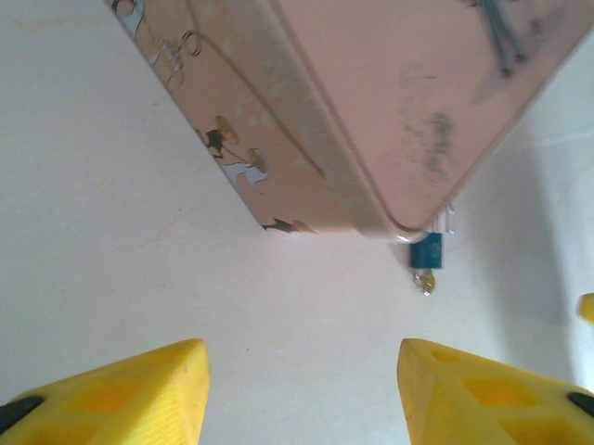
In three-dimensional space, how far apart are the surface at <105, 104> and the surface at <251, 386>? 14.2cm or so.
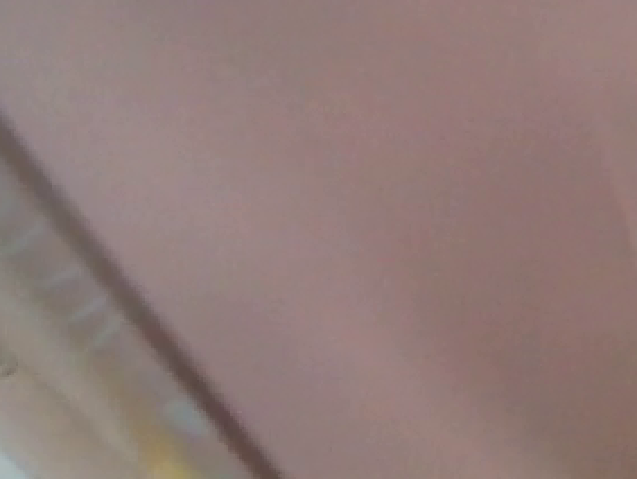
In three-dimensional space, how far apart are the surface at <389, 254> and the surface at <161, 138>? 1.8cm or so.
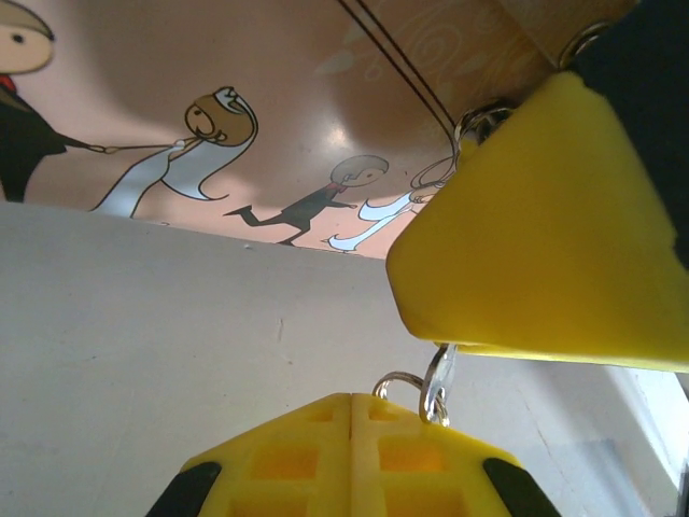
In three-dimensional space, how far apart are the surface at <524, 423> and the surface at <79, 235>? 20.8cm or so.
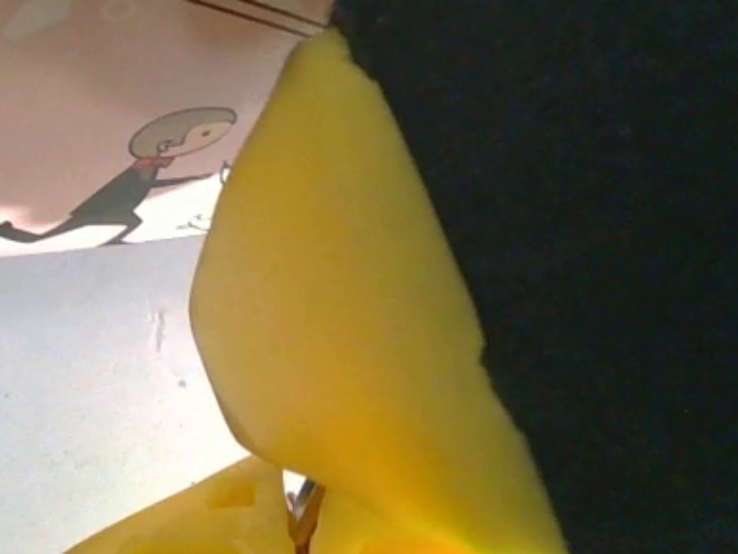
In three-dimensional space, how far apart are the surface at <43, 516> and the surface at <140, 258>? 4.6cm or so.
